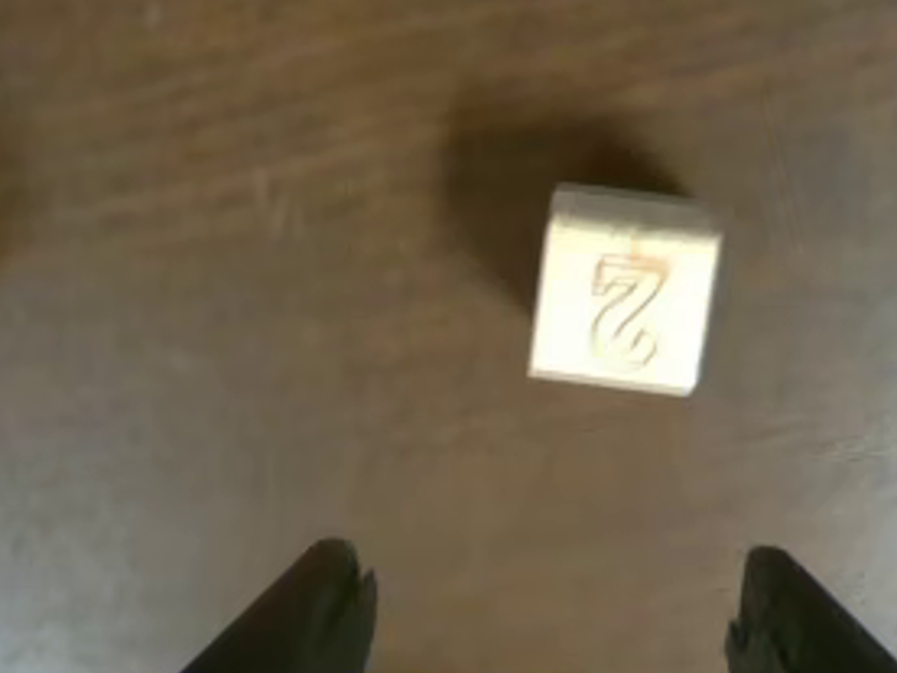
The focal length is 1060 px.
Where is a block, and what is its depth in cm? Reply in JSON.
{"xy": [628, 268], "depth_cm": 18.6}
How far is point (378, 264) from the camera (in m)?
0.220
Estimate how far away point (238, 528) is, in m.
0.236
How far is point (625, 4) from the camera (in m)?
0.206
